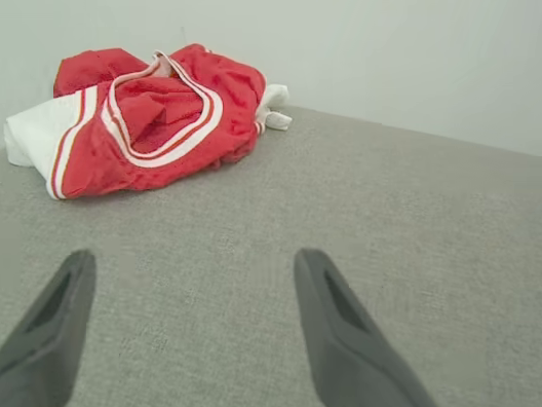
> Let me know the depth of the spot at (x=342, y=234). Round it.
The spot at (x=342, y=234) has a depth from the camera of 0.33 m.
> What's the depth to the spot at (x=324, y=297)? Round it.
The spot at (x=324, y=297) sits 0.09 m from the camera.
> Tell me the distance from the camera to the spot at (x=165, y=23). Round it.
The distance between the camera and the spot at (x=165, y=23) comes out to 0.74 m.
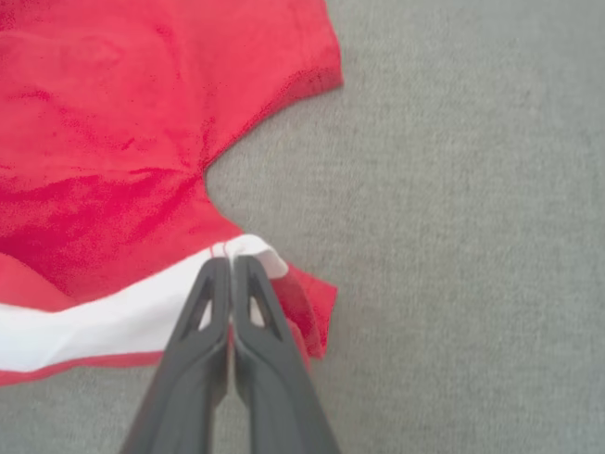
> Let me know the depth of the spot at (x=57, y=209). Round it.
The spot at (x=57, y=209) has a depth from the camera of 0.24 m.
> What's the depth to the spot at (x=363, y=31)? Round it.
The spot at (x=363, y=31) sits 0.29 m from the camera.
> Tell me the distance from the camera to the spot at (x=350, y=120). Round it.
The distance between the camera and the spot at (x=350, y=120) comes out to 0.26 m.
